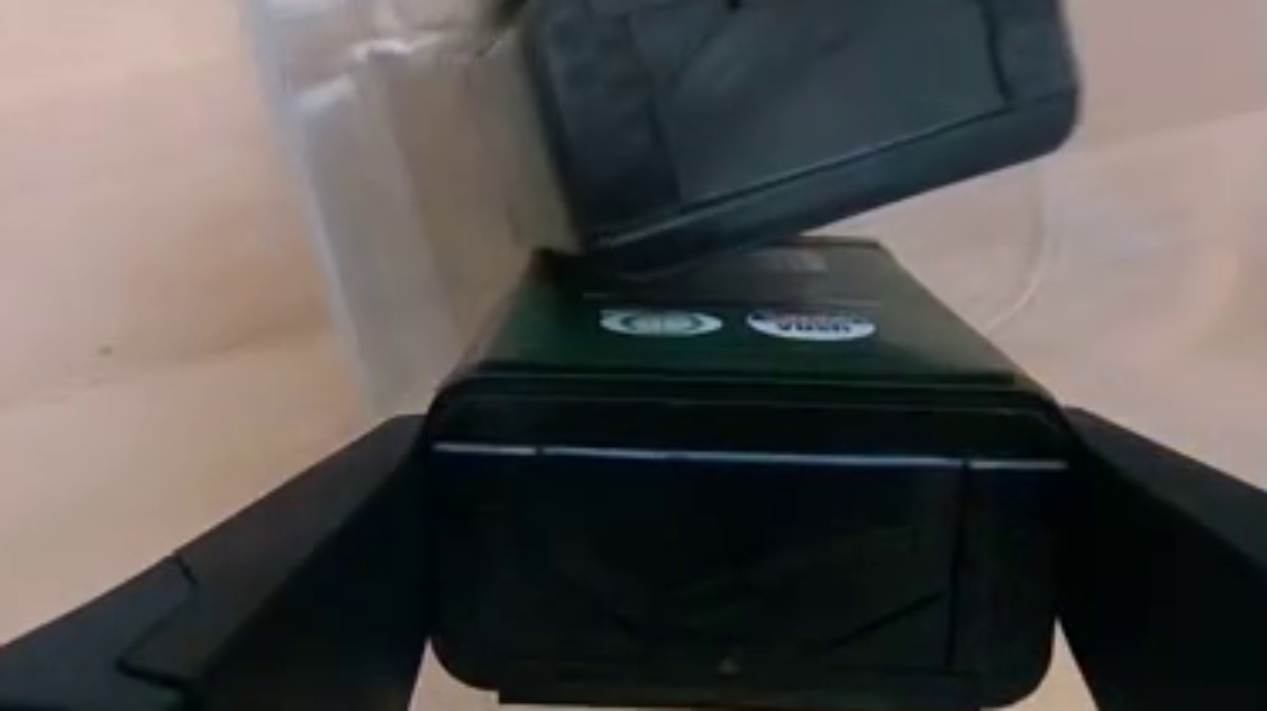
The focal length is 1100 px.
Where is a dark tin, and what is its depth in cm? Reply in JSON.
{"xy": [736, 503], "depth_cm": 8.9}
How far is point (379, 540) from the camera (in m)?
0.086
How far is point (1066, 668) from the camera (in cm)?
22.7
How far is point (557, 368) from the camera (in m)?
0.093
